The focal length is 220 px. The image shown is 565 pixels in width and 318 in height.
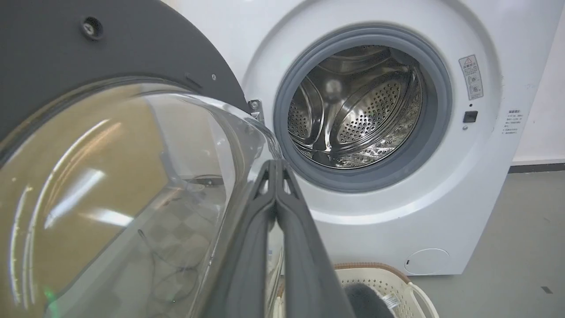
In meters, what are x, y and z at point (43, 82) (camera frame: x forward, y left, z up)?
(0.125, 0.145, 0.043)

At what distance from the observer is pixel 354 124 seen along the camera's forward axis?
2.563ft

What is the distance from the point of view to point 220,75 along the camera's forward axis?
29.6 centimetres

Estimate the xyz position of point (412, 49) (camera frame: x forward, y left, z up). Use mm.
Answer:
(352, -220, 172)

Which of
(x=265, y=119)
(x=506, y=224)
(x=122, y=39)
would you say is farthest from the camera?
(x=506, y=224)

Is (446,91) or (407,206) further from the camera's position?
(407,206)

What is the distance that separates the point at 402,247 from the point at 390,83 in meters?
0.482

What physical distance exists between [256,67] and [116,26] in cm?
25.6

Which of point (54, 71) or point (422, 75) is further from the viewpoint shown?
point (422, 75)

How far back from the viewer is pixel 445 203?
0.469 m

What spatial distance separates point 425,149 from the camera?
0.435 m

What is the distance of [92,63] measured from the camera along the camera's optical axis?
150 mm

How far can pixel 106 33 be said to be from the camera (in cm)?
15.7

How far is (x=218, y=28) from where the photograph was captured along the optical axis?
1.192 feet

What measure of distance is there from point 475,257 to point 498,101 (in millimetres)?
544

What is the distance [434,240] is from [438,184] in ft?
0.538

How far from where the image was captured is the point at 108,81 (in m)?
0.163

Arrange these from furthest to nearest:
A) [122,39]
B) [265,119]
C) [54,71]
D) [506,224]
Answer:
[506,224], [265,119], [122,39], [54,71]

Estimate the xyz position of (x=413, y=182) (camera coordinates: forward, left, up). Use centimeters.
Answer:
(47.4, -29.5, -6.6)

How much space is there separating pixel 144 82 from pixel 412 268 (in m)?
0.727

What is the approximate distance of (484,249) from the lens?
658mm

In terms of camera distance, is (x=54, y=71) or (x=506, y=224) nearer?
(x=54, y=71)
